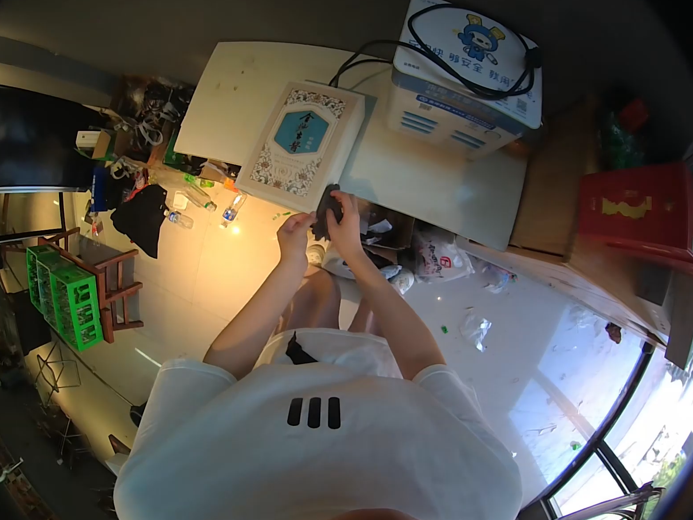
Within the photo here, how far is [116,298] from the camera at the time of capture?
52.17 inches

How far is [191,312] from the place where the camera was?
4.963 ft

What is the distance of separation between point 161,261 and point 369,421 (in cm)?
177.1

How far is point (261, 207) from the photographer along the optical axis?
1419 mm

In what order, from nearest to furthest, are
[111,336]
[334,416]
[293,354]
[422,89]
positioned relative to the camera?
[334,416]
[422,89]
[293,354]
[111,336]

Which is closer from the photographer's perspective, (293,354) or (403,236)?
(293,354)

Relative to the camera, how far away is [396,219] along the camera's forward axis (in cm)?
128.6

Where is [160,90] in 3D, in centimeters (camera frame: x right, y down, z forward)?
(-90.1, -85.7, 91.8)

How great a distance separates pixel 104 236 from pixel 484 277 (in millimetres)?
2687

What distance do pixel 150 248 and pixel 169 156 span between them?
67.3cm

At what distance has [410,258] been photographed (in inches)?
53.41

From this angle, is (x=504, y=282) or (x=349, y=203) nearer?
(x=349, y=203)

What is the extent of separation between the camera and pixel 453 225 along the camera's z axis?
2.135 feet

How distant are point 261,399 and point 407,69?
49.7 centimetres

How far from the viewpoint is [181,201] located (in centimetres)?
143.5

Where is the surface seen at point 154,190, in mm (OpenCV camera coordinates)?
(-1270, -472, 1445)

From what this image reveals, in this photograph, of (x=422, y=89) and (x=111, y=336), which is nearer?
(x=422, y=89)

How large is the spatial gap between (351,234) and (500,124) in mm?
347

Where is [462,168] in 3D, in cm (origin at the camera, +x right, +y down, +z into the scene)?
(30.2, -23.3, 62.8)

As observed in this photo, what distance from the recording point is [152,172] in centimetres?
140.1

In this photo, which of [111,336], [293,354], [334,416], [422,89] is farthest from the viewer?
[111,336]

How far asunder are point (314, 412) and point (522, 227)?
64.9cm

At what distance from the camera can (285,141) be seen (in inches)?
20.62
